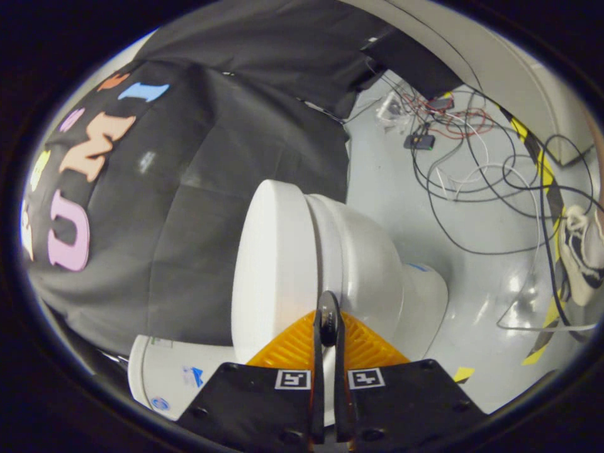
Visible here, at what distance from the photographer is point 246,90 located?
799mm

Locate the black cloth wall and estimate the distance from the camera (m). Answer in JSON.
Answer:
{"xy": [185, 189], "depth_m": 0.624}

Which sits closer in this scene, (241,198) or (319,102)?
(241,198)

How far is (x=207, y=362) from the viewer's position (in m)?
0.344

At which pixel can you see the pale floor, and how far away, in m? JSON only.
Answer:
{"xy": [380, 170], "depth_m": 0.674}

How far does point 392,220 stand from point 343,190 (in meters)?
0.369

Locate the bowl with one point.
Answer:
(362,258)

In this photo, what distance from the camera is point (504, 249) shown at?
250 millimetres

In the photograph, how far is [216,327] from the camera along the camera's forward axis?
1.890 ft

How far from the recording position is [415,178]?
51.7 cm

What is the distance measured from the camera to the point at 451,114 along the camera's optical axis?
15.69 inches

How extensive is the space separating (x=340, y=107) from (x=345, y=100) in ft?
0.203

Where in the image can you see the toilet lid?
(274, 264)

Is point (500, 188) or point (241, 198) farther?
point (241, 198)

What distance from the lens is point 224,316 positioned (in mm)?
603

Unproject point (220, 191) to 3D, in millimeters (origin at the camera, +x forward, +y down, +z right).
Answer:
(686, -142, -292)

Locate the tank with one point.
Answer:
(163, 370)

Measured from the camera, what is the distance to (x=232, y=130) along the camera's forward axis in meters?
0.744

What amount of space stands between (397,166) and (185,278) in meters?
0.805

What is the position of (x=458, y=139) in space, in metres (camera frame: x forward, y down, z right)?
(0.383, -0.278, 0.402)

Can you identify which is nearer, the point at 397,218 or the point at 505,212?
the point at 505,212

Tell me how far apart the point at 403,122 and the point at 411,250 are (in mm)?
528
